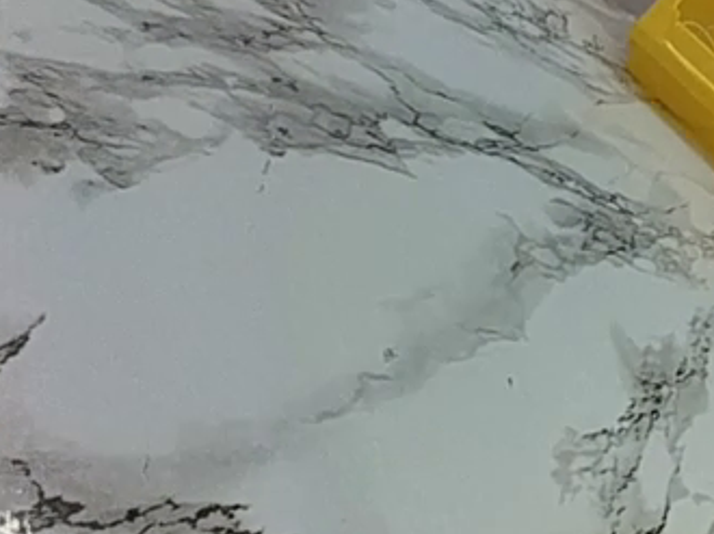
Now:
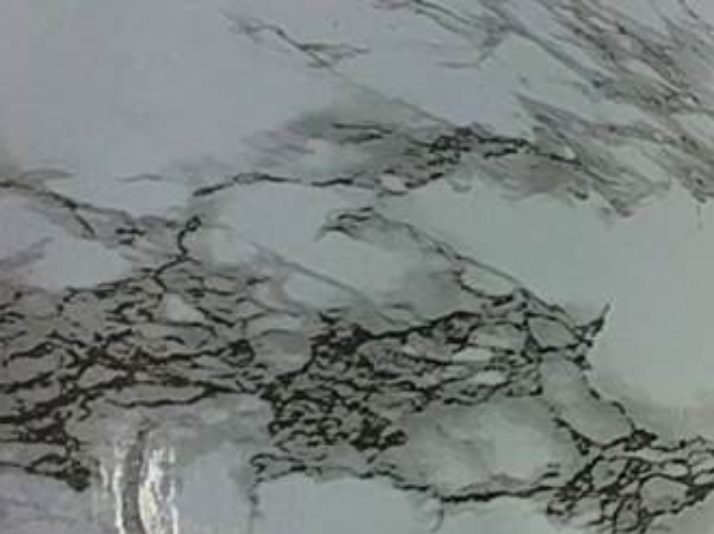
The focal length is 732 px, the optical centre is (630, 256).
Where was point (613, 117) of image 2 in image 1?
[155, 64]
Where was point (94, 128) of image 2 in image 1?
out of view
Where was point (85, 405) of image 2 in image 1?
out of view
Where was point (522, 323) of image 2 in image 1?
out of view
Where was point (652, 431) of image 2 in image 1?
[75, 498]
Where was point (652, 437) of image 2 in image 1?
[73, 508]
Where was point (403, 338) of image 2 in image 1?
out of view
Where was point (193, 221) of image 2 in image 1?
out of view
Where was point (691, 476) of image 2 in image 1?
out of view
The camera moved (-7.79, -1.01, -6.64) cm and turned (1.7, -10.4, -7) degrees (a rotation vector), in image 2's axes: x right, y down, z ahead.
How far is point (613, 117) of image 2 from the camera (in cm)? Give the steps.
Same point in image 1: (155, 64)
Lens distortion: too large to triangulate
Estimated depth ≈ 24.1 cm
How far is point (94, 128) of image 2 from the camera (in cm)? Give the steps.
Same point in image 1: out of view, so can't triangulate
Estimated depth ≈ 10.8 cm
